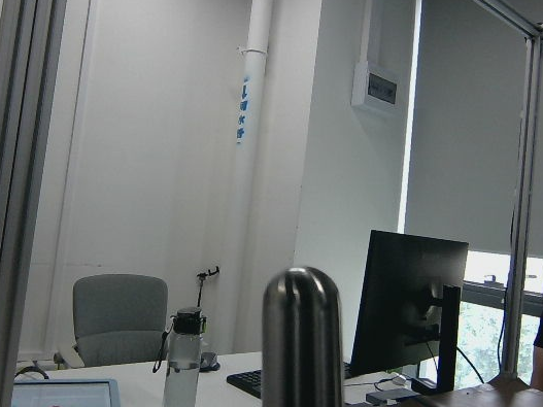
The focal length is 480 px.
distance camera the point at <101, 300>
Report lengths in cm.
Approximately 211.5 cm.
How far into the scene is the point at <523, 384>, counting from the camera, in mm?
Approximately 1216 mm.
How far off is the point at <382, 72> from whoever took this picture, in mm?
Approximately 2811 mm.
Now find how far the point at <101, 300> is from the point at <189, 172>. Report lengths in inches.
Approximately 40.8 in.
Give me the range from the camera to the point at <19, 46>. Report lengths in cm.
Approximately 53.3 cm.
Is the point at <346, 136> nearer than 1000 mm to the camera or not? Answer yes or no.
No.
